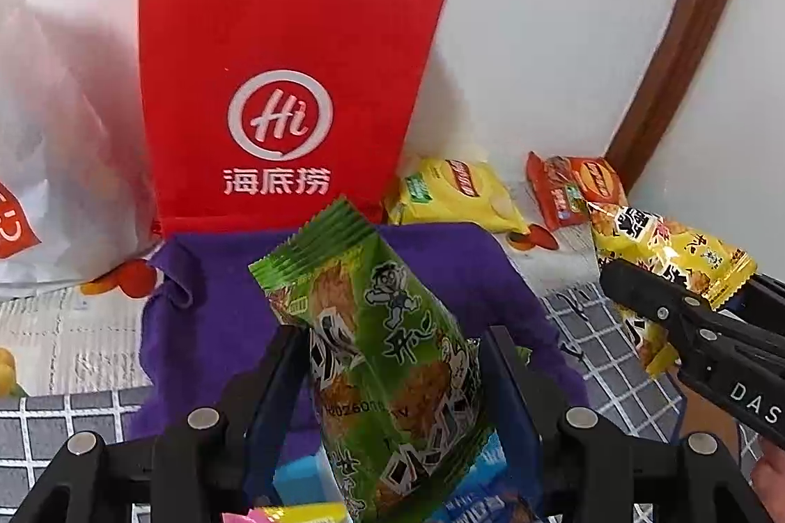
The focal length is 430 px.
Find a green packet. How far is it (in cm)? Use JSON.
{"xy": [396, 382], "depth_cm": 9.3}
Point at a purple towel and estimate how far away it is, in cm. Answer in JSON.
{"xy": [210, 322], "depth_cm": 33.9}
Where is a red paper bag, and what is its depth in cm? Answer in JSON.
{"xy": [280, 71], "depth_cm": 30.0}
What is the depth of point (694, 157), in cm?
54.8
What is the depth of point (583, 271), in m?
0.506
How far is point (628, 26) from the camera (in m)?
0.501
